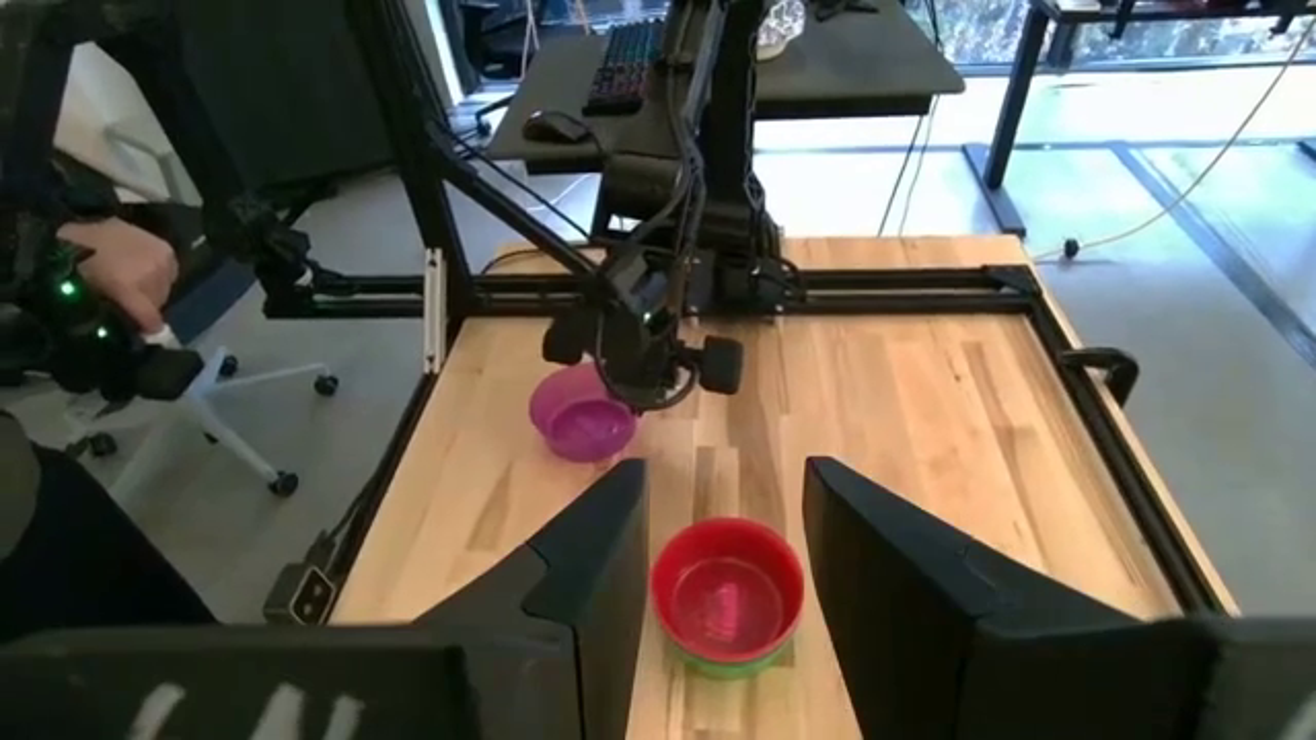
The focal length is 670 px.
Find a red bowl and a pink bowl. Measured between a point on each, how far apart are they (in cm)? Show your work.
Red bowl: at (728, 574), depth ~ 55.7 cm
Pink bowl: at (582, 422), depth ~ 74.2 cm
Difference in the image plane ~ 18.5 cm
Depth difference = 74.2 - 55.7 = 18.5 cm
Total distance = sqrt(difference in the image plane**2 + depth difference**2) = sqrt(18.5**2 + 18.5**2) = 26.2 cm
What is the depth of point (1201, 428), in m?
1.82
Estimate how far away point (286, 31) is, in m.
2.71
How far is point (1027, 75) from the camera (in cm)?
255.5
